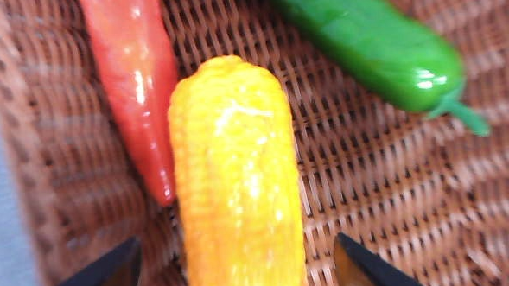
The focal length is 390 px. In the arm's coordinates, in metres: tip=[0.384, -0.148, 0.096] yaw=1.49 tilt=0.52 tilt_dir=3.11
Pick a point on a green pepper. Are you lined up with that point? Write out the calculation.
Green pepper: at (392, 54)
Spot straight below the gripper: (243, 243)
Error right in the image ≈ 0.058 m
Error up in the image ≈ 0.071 m
Image right, in the arm's axes = (cos(yaw), sin(yaw)) = (cos(1.49), sin(1.49)) = (0.081, 0.997)
Image up, in the arm's axes = (-sin(yaw), cos(yaw)) = (-0.997, 0.081)
Move = error right · image right + error up · image up = 0.058 · (0.081, 0.997) + 0.071 · (-0.997, 0.081) = (-0.066, 0.064) m
Goal = tip + move = (0.384, -0.148) + (-0.066, 0.064) = (0.318, -0.084) m
Length of the move = √((-0.066)² + 0.064²) = 0.092 m
Lined up (within 0.02 m)? 0.092 ≥ 0.02, so no
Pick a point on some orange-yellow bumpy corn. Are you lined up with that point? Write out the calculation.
Orange-yellow bumpy corn: at (229, 111)
Spot straight below the gripper: (243, 243)
Error right in the image ≈ -0.004 m
Error up in the image ≈ 0.045 m
Image right, in the arm's axes = (cos(yaw), sin(yaw)) = (cos(1.49), sin(1.49)) = (0.081, 0.997)
Image up, in the arm's axes = (-sin(yaw), cos(yaw)) = (-0.997, 0.081)
Move = error right · image right + error up · image up = -0.004 · (0.081, 0.997) + 0.045 · (-0.997, 0.081) = (-0.045, 0.000) m
Goal = tip + move = (0.384, -0.148) + (-0.045, 0.000) = (0.339, -0.148) m
Length of the move = √((-0.045)² + 0.000²) = 0.045 m
Lined up (within 0.02 m)? 0.045 ≥ 0.02, so no
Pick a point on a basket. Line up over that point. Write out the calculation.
Basket: at (416, 187)
Spot straight below the gripper: (243, 243)
Error right in the image ≈ 0.079 m
Error up in the image ≈ 0.021 m
Image right, in the arm's axes = (cos(yaw), sin(yaw)) = (cos(1.49), sin(1.49)) = (0.081, 0.997)
Image up, in the arm's axes = (-sin(yaw), cos(yaw)) = (-0.997, 0.081)
Move = error right · image right + error up · image up = 0.079 · (0.081, 0.997) + 0.021 · (-0.997, 0.081) = (-0.015, 0.080) m
Goal = tip + move = (0.384, -0.148) + (-0.015, 0.080) = (0.369, -0.068) m
Length of the move = √((-0.015)² + 0.080²) = 0.081 m
Lined up already (within 0.02 m)? 0.081 ≥ 0.02, so no
